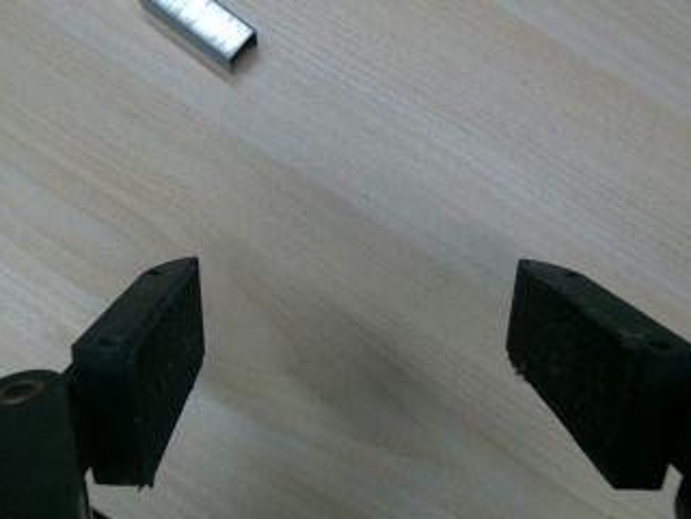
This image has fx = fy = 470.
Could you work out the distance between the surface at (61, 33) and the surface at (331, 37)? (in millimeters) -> Best guess: 81 millimeters.
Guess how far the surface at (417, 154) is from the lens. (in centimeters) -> Estimated at 14.2 centimeters.
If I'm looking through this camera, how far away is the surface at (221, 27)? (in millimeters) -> Maybe 133 millimeters.
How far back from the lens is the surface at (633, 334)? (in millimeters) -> Roughly 72 millimeters.
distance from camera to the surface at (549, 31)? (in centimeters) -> Maybe 15.1 centimeters.
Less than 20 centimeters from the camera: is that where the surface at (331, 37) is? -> yes
